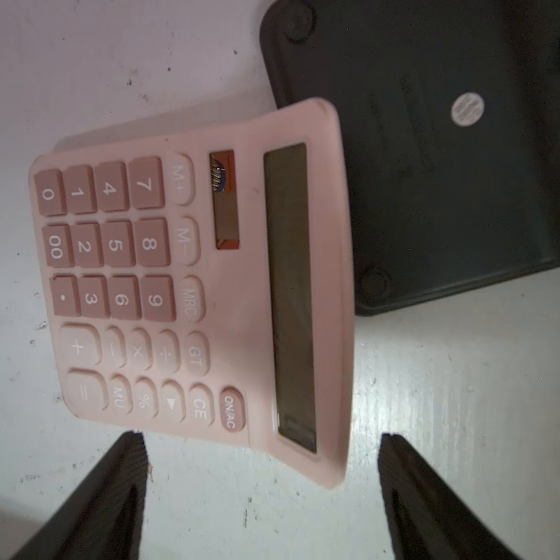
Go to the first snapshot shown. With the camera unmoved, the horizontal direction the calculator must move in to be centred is right.
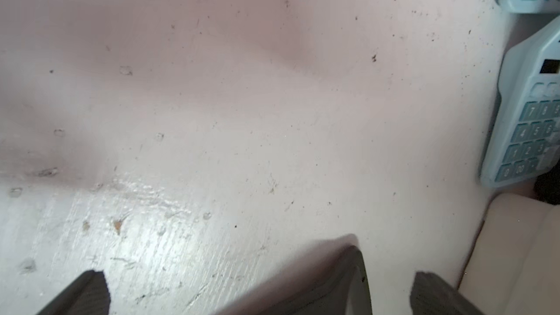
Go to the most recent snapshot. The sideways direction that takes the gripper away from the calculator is left.
